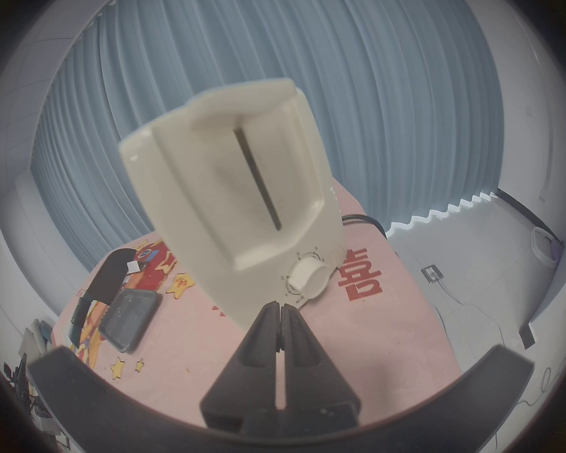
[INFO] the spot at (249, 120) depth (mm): 72
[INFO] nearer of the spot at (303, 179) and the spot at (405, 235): spot at (303, 179)
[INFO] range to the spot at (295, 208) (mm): 101
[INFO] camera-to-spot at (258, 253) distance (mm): 91
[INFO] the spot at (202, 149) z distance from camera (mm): 63
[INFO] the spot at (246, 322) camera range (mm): 101
